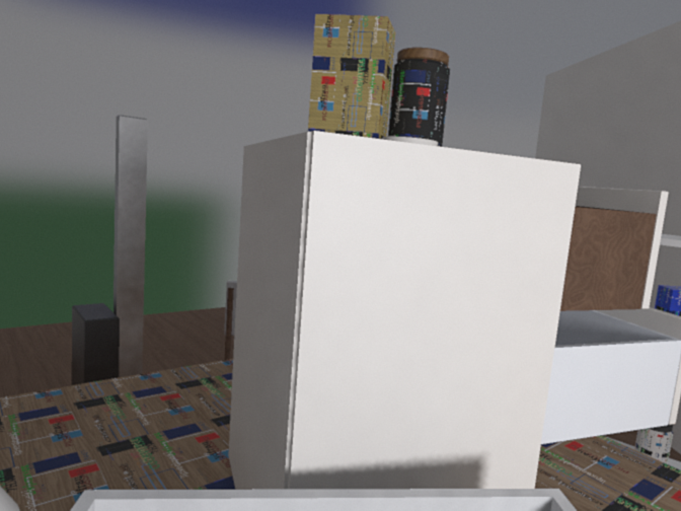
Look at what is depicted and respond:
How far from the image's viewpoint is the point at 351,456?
0.49 m

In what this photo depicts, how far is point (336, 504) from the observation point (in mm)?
418

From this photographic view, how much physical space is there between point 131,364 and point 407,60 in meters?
1.30

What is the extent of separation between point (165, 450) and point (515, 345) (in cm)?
64.1

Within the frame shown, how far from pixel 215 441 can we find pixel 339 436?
1.687ft

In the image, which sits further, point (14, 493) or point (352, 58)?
point (14, 493)

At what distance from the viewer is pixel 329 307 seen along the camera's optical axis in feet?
1.50

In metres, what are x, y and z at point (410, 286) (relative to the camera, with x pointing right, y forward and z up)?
(0.068, 0.481, -0.029)

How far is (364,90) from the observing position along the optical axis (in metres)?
0.65

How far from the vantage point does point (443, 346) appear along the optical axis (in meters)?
0.50

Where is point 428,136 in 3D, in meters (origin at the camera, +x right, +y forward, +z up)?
(0.125, 0.709, 0.169)

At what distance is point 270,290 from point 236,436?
33.4 centimetres

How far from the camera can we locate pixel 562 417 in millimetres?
605

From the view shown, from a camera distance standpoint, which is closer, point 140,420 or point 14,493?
point 14,493

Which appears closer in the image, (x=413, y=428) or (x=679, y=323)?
(x=413, y=428)

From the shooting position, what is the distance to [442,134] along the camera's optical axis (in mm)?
728

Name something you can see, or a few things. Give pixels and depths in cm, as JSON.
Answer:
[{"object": "jar", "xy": [420, 94], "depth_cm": 69.9}, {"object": "box", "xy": [352, 75], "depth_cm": 65.2}]

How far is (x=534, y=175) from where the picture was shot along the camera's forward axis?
50.5 centimetres
